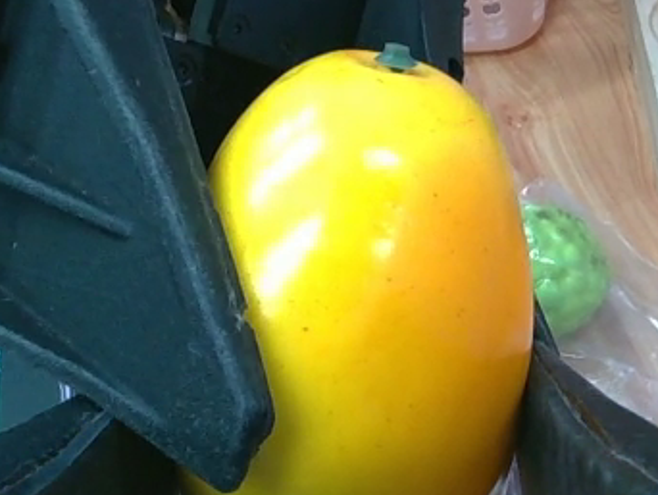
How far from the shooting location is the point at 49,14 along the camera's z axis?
115 mm

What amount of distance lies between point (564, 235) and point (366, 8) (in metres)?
0.235

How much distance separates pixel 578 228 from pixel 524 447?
0.278 m

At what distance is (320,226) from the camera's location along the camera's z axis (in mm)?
100

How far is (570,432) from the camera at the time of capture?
9.9 cm

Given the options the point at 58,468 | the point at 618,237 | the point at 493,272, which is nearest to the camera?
the point at 58,468

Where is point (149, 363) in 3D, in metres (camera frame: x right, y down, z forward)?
(-0.023, 0.015, 0.100)

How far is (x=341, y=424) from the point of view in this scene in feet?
0.333

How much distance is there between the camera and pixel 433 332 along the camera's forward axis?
10.3 centimetres

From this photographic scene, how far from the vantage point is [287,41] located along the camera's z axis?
172 millimetres

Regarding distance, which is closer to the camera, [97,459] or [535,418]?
[97,459]

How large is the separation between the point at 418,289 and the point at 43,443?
0.051 meters

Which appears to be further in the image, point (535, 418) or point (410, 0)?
point (410, 0)

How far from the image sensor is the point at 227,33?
16.1cm

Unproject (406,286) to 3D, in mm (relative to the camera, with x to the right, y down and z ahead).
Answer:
(11, 5, 101)

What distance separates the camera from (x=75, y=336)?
11.0 centimetres

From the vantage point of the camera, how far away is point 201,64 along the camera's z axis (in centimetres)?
16.2

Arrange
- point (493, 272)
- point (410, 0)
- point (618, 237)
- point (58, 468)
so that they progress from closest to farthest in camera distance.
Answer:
point (58, 468), point (493, 272), point (410, 0), point (618, 237)

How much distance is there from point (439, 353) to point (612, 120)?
1.489 feet

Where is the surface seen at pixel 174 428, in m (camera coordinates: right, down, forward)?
(-0.020, 0.023, 0.097)

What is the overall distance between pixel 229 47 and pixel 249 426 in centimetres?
9.7

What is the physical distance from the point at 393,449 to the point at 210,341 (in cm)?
3.1
